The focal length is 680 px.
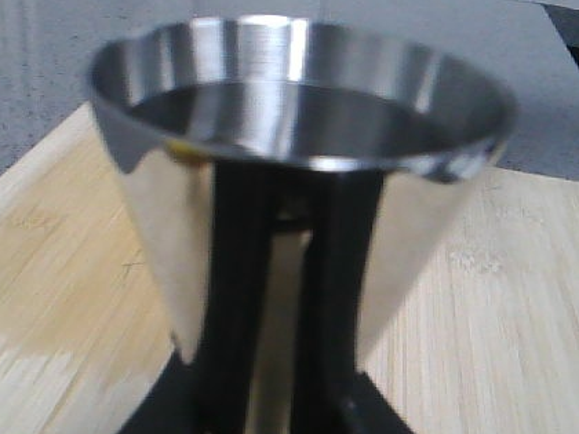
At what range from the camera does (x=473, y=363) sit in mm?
211

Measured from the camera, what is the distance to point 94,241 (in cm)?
23.9

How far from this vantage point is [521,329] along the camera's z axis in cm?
22.7

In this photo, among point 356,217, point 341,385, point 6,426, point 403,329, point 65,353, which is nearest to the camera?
point 356,217

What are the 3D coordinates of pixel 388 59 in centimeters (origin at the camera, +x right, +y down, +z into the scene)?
(1.4, -2.3, 10.0)

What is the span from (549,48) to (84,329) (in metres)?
0.51

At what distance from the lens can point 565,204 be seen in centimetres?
30.5

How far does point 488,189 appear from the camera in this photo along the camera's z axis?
0.31 meters

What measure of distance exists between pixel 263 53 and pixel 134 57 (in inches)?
0.86

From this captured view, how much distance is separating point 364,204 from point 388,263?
1.0 cm

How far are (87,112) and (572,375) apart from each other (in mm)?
238

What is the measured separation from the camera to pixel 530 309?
0.776ft

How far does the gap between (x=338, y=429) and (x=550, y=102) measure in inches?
17.03

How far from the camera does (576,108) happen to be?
470 mm

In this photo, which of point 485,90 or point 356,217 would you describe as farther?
point 485,90

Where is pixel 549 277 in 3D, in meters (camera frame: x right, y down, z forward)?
(0.095, 0.022, 0.254)

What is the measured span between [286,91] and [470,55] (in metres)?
0.48

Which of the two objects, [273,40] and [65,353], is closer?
[273,40]

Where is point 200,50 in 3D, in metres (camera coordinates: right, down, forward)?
(-0.013, -0.024, 0.098)

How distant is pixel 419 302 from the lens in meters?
0.23

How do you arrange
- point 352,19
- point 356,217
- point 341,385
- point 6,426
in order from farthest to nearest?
1. point 352,19
2. point 6,426
3. point 341,385
4. point 356,217

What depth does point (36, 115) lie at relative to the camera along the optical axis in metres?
0.36

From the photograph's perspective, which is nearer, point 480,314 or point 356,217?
point 356,217
